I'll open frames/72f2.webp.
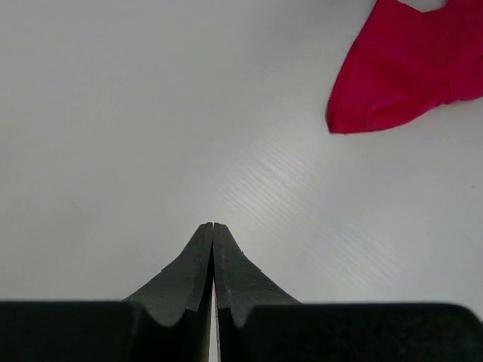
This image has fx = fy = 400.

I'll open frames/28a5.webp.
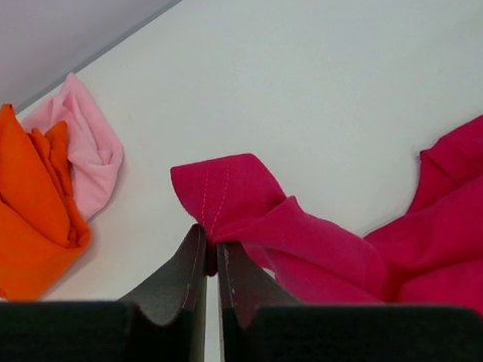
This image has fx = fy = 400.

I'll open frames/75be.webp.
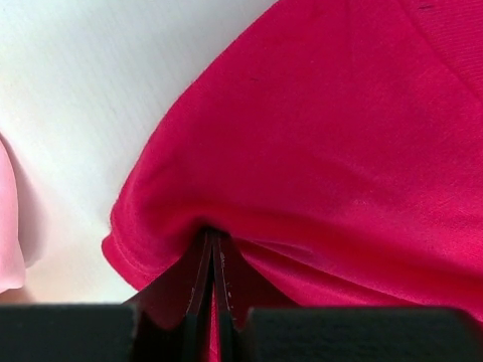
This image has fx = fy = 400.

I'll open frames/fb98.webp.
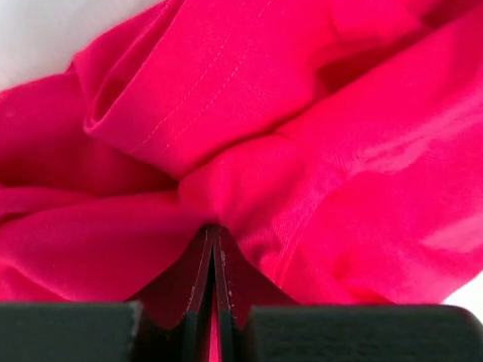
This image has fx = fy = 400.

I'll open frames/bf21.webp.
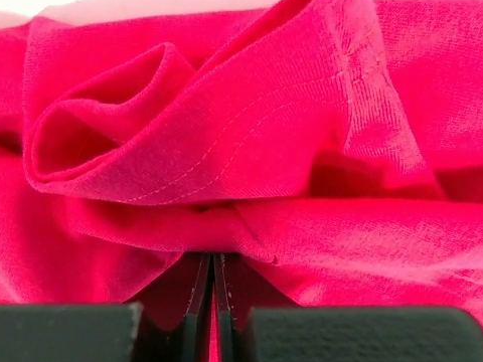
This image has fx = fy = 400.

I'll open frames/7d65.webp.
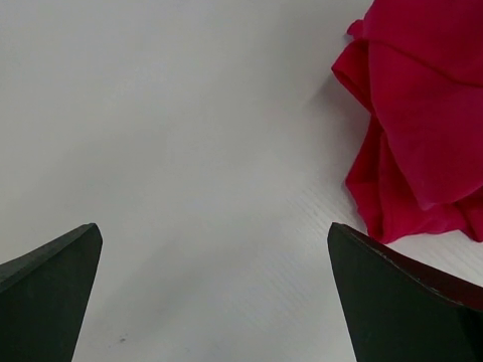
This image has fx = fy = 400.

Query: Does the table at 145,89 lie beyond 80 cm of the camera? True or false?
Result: false
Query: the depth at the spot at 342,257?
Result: Somewhere near 13.9 cm.
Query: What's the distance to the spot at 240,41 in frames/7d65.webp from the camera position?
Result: I'd say 34.4 cm.
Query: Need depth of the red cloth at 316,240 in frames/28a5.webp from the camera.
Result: 16.3 cm, roughly.
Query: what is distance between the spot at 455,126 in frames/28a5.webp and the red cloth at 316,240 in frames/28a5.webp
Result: They're about 26.1 cm apart.
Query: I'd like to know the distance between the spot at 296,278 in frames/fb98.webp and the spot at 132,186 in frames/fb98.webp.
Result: Approximately 7.1 cm.
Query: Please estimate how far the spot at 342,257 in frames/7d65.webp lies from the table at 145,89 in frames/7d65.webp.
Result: ~26.3 cm
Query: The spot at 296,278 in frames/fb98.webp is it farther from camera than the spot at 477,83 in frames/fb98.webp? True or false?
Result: true
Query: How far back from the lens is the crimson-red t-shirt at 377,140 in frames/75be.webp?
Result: The crimson-red t-shirt at 377,140 in frames/75be.webp sits about 11.7 cm away.
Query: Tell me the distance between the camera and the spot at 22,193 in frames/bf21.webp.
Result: The camera is 12.5 cm from the spot at 22,193 in frames/bf21.webp.
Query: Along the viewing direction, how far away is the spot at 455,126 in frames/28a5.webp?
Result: Maybe 35.9 cm.
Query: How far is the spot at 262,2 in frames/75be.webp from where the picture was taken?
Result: I'd estimate 10.8 cm.
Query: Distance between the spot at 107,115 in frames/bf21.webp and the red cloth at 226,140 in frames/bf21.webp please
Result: 3.2 cm or so.
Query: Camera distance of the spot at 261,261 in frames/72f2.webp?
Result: I'd say 35.0 cm.
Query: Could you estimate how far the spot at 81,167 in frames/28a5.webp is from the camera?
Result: The camera is 42.5 cm from the spot at 81,167 in frames/28a5.webp.
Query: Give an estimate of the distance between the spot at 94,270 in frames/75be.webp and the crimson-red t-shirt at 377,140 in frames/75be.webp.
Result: About 15.0 cm, straight-line.
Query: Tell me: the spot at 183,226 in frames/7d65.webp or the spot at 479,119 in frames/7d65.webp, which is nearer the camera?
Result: Going with the spot at 479,119 in frames/7d65.webp.
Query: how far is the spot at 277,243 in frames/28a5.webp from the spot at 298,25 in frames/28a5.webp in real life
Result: Straight line: 37.1 cm.
